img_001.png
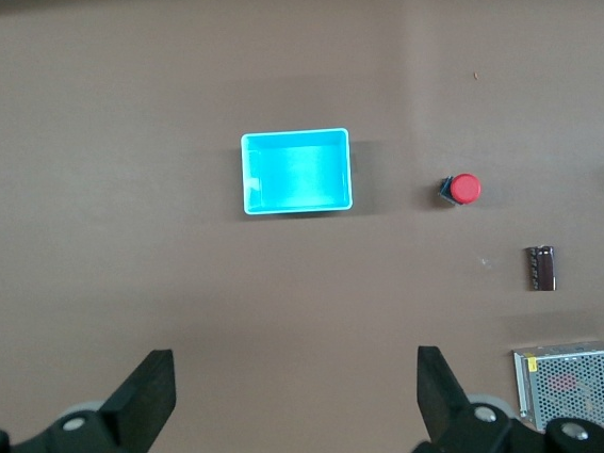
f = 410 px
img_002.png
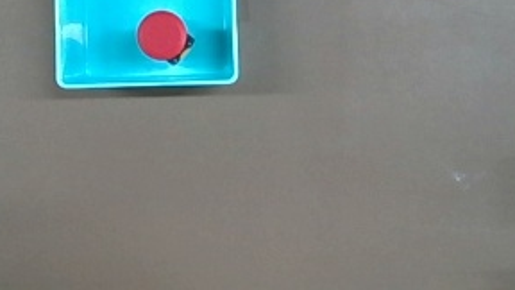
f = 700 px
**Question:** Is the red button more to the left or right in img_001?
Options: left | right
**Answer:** right

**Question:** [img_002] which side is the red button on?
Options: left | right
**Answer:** left

